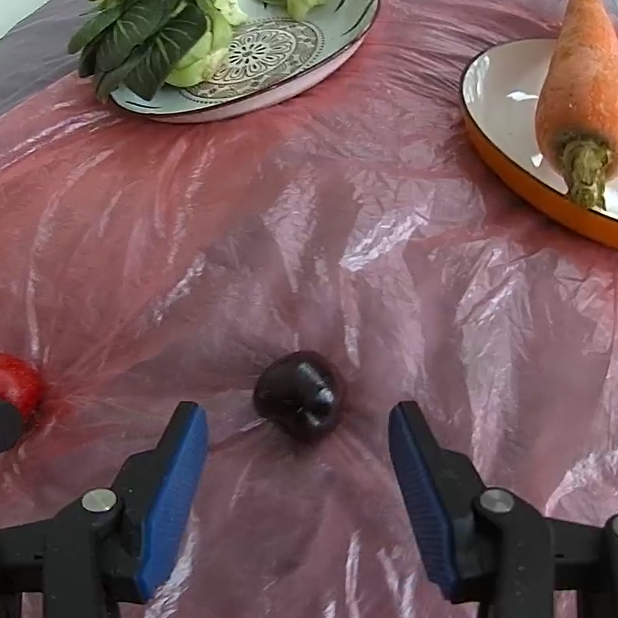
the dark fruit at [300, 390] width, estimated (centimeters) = 2.7
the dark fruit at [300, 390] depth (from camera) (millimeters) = 136
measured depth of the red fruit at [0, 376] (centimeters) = 15.2
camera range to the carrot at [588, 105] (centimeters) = 14.9
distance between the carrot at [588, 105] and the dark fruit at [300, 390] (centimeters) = 15.7
